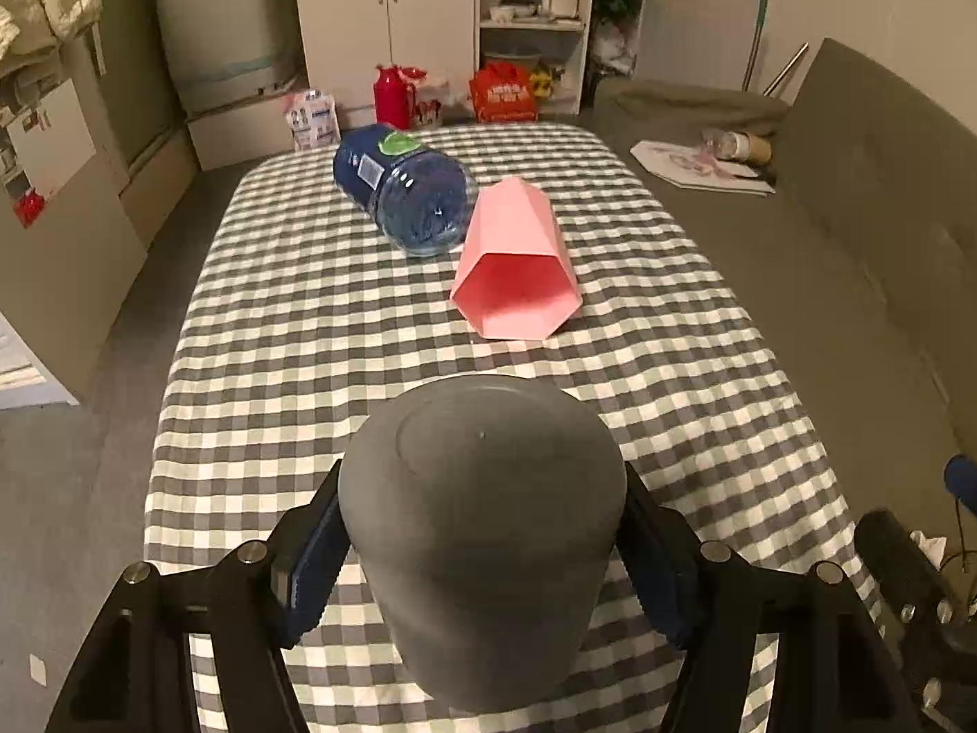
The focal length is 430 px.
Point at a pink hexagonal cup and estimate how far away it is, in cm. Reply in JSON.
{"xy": [515, 288], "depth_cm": 24.3}
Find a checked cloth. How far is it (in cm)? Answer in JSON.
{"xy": [311, 322], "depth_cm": 25.3}
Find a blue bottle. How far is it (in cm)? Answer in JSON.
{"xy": [419, 194], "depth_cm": 26.0}
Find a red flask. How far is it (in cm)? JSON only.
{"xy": [392, 91], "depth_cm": 120.9}
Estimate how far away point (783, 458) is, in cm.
19.4
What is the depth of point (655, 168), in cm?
79.5
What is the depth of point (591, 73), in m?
1.71
